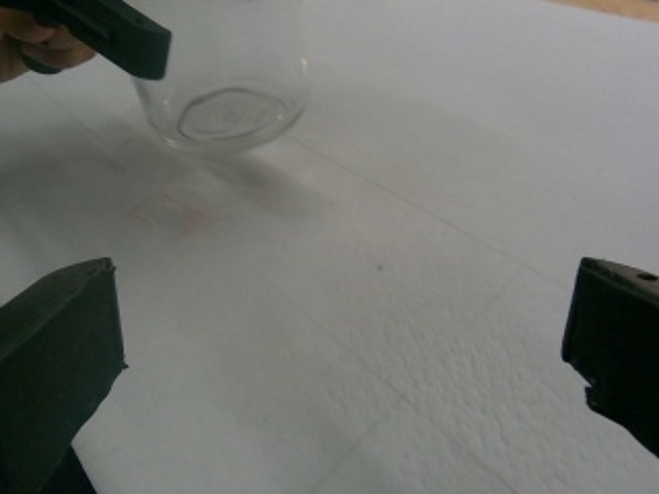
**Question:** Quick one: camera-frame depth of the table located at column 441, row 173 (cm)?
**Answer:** 27.8 centimetres

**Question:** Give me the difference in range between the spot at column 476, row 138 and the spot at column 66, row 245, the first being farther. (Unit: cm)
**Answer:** 4.6 centimetres

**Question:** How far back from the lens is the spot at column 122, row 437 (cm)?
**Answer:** 17.8 centimetres

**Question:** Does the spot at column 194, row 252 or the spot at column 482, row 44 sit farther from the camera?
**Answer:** The spot at column 482, row 44

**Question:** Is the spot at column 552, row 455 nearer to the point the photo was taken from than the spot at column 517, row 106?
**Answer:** Yes

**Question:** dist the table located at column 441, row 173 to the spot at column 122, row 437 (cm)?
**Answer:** 22.1 centimetres

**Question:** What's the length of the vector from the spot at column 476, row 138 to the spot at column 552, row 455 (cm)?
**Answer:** 19.7 centimetres

